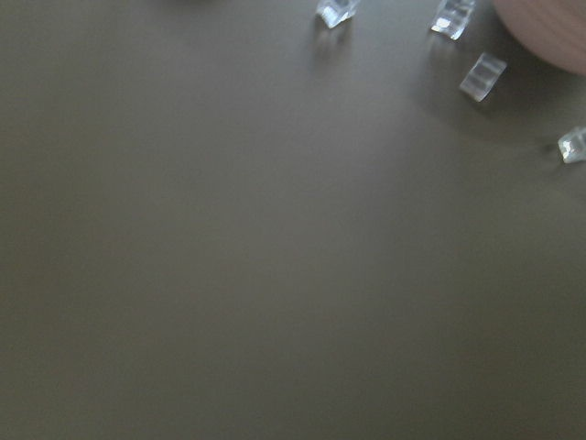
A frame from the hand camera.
Question: How far are the surface at (506, 237) and the surface at (70, 277) from each other?
Answer: Approx. 30.6 cm

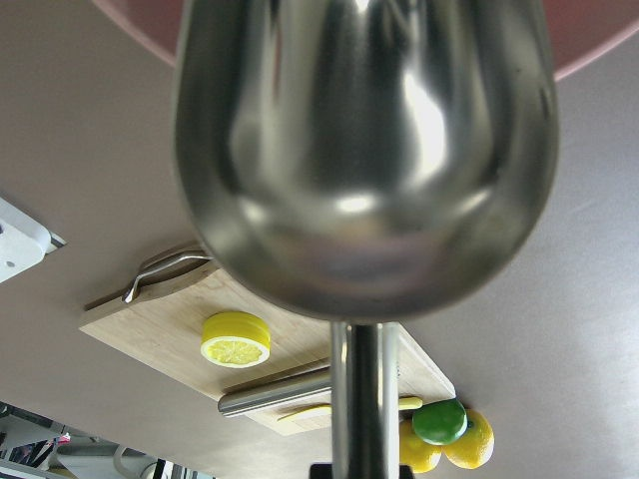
Question: How far are the surface at (19, 381) and the surface at (511, 458) from each other?
Answer: Approx. 72.1 cm

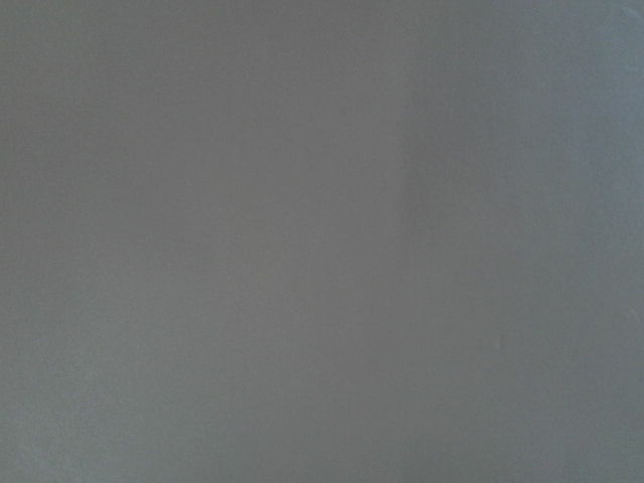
Question: How far are the surface at (218, 121) and the surface at (237, 15) from each other?
Answer: Approx. 5.2 cm

